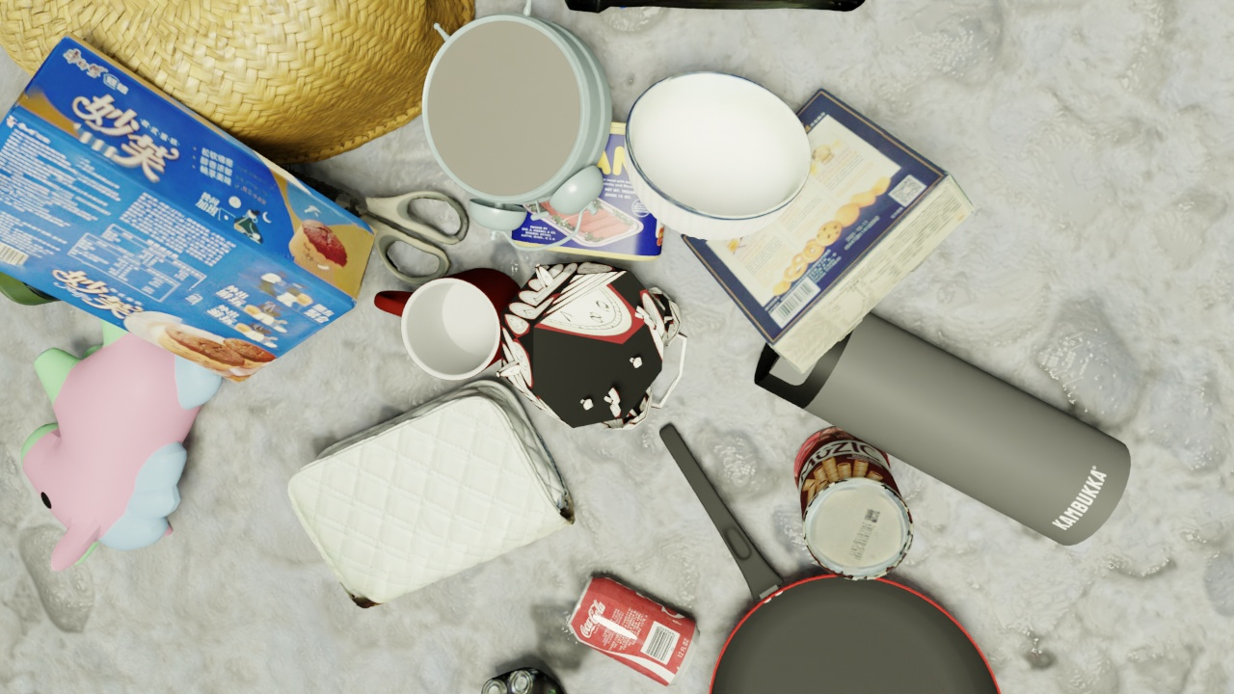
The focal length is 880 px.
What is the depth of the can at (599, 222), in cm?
63.8
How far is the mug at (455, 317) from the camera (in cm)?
65.8
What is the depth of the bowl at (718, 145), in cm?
57.3
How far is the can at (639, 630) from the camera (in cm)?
69.6
